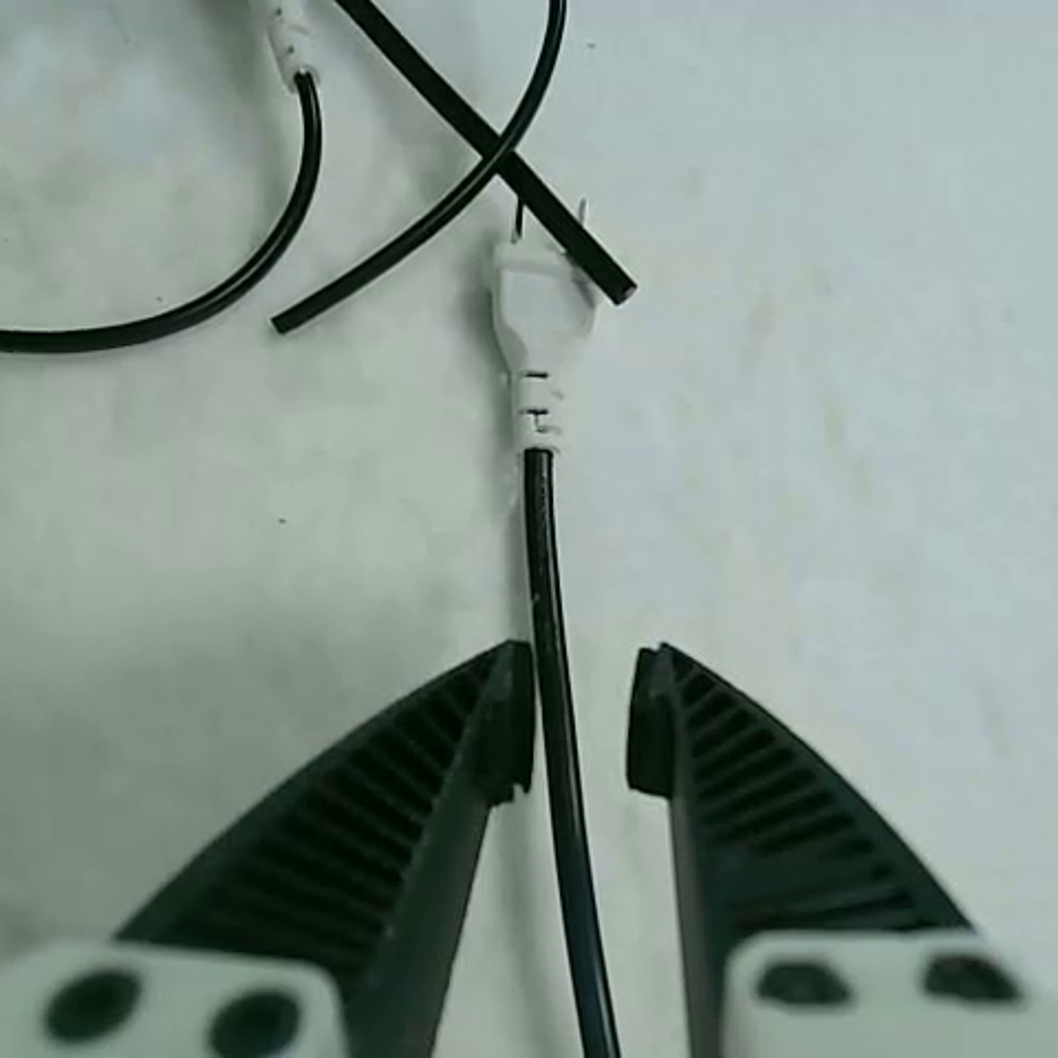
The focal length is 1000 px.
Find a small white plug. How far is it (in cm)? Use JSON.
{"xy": [545, 298], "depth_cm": 18.5}
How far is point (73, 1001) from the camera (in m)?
0.072
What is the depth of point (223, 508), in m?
0.169
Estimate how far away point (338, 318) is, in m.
0.185
